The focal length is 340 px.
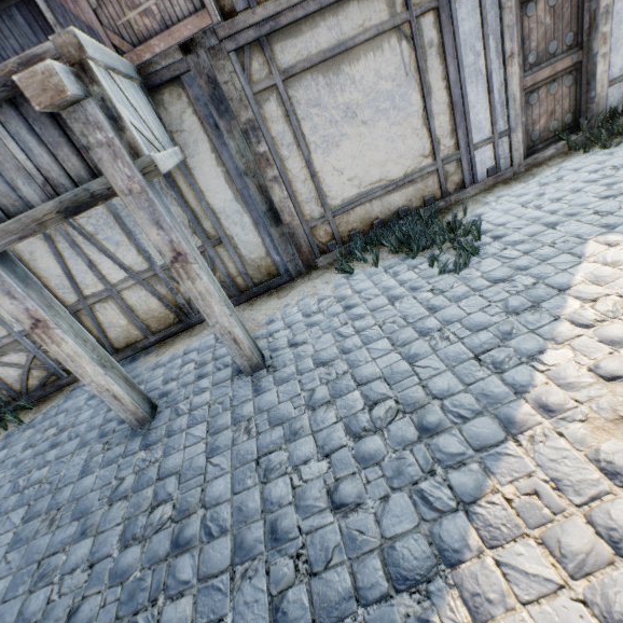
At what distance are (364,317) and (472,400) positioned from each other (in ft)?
5.31

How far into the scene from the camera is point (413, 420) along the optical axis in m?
2.56

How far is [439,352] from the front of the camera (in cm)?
300

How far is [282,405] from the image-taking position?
128 inches

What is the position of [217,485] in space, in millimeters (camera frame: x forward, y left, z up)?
(2796, 765, -1424)

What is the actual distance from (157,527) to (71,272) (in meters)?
3.67

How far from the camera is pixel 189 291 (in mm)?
3275

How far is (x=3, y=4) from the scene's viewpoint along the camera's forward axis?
759cm

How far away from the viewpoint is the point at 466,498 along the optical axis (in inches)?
78.2

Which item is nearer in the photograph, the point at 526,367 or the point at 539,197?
the point at 526,367

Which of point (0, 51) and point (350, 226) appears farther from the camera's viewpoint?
point (0, 51)

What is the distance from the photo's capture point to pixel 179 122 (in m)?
4.26

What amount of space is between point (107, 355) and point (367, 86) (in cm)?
445

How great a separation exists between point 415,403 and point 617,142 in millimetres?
5103

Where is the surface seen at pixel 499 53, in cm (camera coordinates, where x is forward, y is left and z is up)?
(460, -250, 341)

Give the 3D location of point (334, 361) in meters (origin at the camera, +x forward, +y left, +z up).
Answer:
(3.47, -0.24, -0.51)

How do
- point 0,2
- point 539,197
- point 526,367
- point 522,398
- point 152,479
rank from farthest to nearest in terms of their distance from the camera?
1. point 0,2
2. point 539,197
3. point 152,479
4. point 526,367
5. point 522,398

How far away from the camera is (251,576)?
2.12 m

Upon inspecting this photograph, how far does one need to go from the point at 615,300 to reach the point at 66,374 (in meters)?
6.91

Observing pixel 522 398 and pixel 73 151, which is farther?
pixel 73 151

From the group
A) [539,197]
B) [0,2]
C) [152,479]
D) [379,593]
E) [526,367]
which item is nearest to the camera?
[379,593]

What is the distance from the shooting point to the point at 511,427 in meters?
2.22

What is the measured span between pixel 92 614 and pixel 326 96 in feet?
18.0
